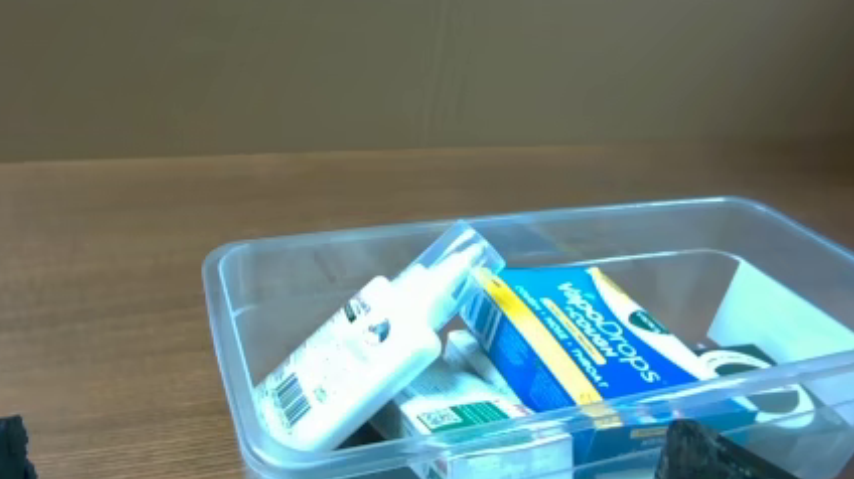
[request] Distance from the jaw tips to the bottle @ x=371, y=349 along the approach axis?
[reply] 150mm
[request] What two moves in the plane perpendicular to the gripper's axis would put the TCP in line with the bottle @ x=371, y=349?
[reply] 10mm to the right and 95mm down
